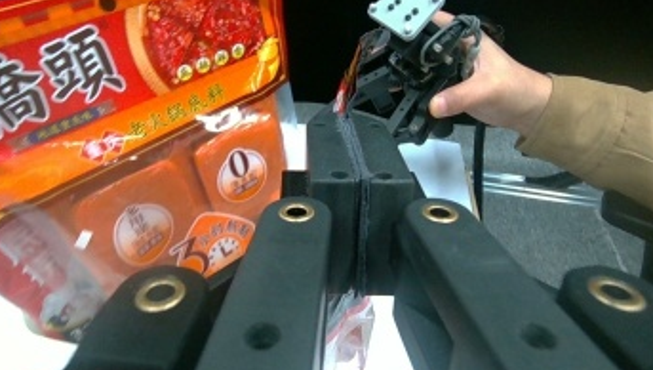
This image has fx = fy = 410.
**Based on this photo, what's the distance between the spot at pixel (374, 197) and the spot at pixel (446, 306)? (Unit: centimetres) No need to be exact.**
3 centimetres

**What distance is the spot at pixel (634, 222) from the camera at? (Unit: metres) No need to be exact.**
0.42 metres

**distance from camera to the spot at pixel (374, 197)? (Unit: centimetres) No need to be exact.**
9 centimetres

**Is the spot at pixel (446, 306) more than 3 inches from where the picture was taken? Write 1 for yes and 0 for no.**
0

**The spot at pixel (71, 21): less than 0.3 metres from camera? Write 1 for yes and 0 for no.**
1

